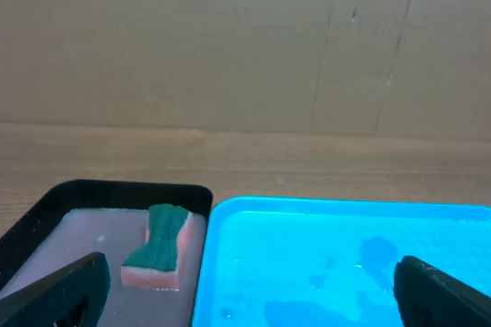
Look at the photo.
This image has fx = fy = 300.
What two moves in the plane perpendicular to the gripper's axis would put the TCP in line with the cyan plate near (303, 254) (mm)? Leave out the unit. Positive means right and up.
(56, -160)
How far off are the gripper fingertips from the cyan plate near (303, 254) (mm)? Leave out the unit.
245
